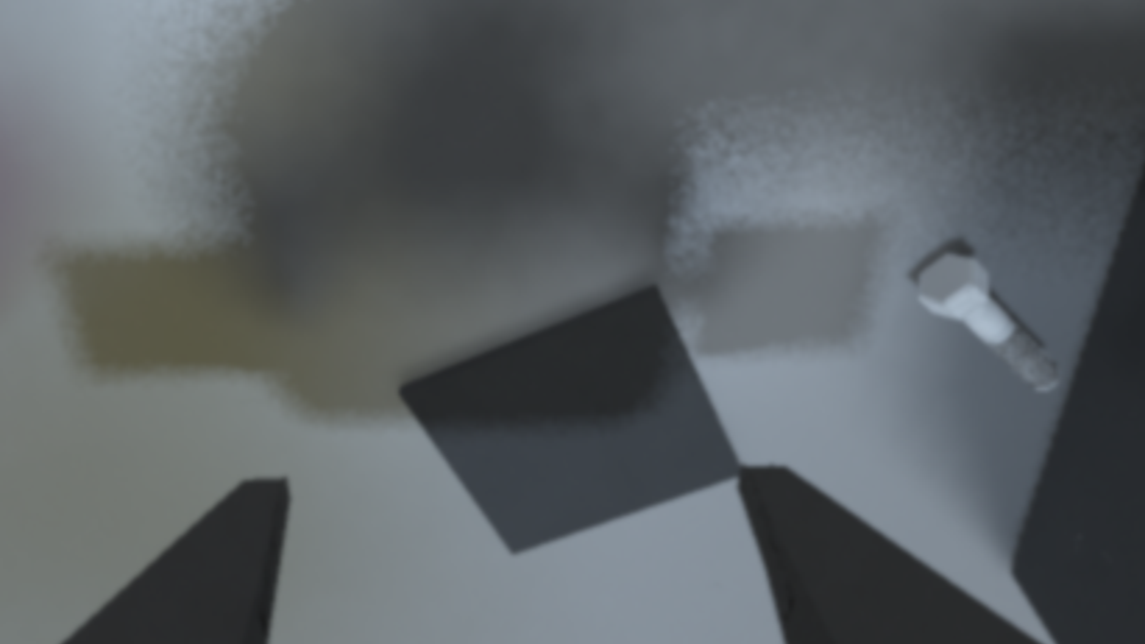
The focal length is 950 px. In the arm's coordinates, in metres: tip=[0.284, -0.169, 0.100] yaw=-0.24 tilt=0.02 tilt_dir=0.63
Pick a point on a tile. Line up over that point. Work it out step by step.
Tile: pixel (578, 422)
Spot straight below the gripper: (504, 388)
Gap right in the picture: about 0.014 m
Gap up in the picture: about -0.009 m
Picture right, in the arm's axes = (cos(yaw), sin(yaw)) = (cos(-0.24), sin(-0.24)) = (0.971, -0.238)
Picture up, in the arm's axes = (-sin(yaw), cos(yaw)) = (0.238, 0.971)
Move = gap right * picture right + gap up * picture up = 0.014 * (0.971, -0.238) + (-0.009) * (0.238, 0.971) = (0.011, -0.012) m
New position = tip + move = (0.284, -0.169) + (0.011, -0.012) = (0.295, -0.181) m
Length of the move = sqrt(0.011^2 + (-0.012)^2) = 0.016 m
Lined up already (within 0.02 m)? 0.016 < 0.02, so yes
